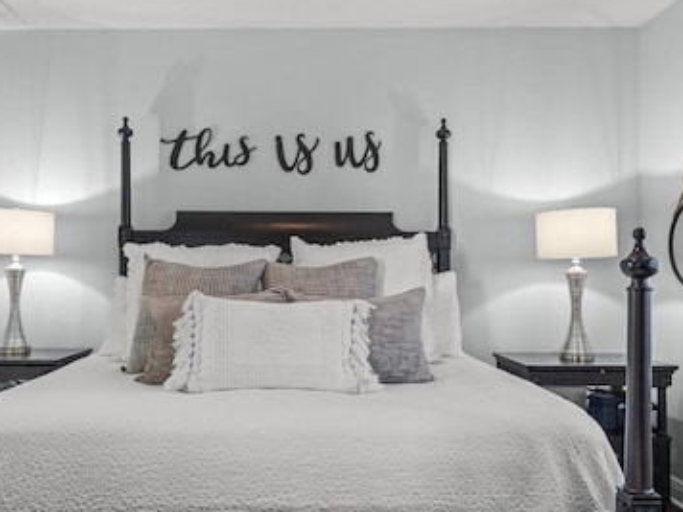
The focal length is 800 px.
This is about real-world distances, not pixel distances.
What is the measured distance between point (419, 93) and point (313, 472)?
284cm

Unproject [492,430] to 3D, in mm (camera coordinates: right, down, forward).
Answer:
(405, 472, 2173)

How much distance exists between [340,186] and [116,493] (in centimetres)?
265

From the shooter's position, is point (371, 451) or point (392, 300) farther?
point (392, 300)

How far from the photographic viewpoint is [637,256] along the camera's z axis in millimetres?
2216

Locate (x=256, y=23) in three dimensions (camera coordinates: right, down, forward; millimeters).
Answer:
(-465, -1252, 4365)

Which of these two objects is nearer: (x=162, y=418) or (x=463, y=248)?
(x=162, y=418)

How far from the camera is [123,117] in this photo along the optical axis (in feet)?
14.2

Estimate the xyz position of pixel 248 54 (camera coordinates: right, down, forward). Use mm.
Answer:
(-512, -1099, 4407)

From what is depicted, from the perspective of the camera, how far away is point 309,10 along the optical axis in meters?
4.18

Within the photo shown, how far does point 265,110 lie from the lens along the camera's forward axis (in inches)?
174

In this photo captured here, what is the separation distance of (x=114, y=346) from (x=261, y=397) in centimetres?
132

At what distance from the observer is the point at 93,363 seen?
11.0 ft

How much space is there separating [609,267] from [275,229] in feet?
6.09

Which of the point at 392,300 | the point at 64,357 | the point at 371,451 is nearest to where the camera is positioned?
the point at 371,451

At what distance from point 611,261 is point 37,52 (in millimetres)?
3361

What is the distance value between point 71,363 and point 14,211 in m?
0.89

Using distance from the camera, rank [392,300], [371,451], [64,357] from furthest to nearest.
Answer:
[64,357]
[392,300]
[371,451]

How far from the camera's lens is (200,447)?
208 cm

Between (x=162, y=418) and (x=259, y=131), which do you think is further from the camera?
(x=259, y=131)

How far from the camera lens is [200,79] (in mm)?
4390

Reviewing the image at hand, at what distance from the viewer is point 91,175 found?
4356mm

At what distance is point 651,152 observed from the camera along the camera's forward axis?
441 centimetres
